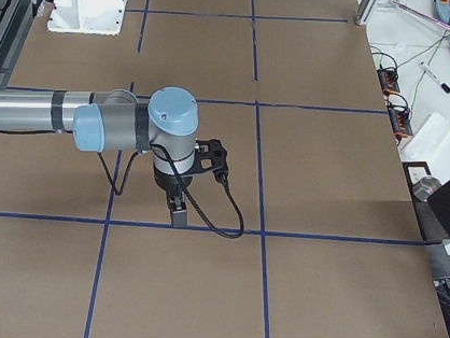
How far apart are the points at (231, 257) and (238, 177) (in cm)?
21.7
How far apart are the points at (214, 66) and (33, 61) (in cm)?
60.8
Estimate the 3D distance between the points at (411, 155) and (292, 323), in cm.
67.3
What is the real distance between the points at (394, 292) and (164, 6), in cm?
114.6
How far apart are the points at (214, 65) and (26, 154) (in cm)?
65.2
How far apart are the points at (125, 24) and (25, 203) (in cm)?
71.3
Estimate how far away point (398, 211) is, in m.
1.038
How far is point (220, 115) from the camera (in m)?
1.216
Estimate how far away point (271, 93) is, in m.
1.268
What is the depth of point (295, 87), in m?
1.273
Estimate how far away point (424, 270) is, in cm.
95.8
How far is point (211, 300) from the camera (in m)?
0.916
